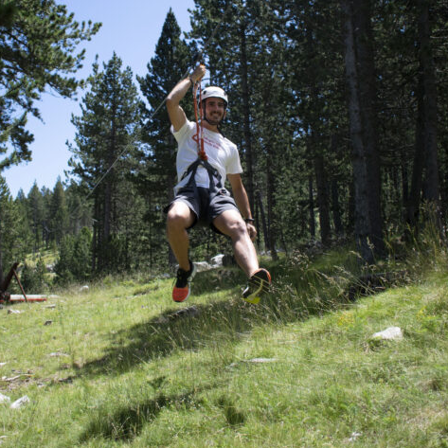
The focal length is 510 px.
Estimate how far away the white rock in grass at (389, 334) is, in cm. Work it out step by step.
Opposite edges: (372, 334), (402, 332)
Real size ~ 22.8 cm
Size in the image = sqrt((402 - 372)**2 + (334 - 332)**2) = 30 px
Distance from the camera = focal length * real size / size in the image = 510 * 22.8 / 30 = 387.6 cm
